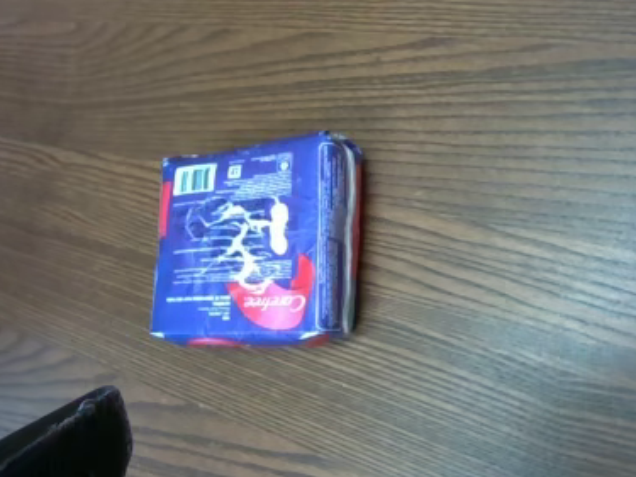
- What lateral offset do the fingertips have to make up to be aligned with the blue packet @ (258, 202)?
- left by 80 millimeters
- left/right distance from the fingertips to the small barcode @ (195, 177)
- left by 126 millimeters
- Along the approach vector, what's the offset from the TCP to the blue packet @ (258, 202)?
- 226 millimeters
- Along the line the hand is pointing, how far ahead of the fingertips does the small barcode @ (195, 177) lie?
- 254 millimeters
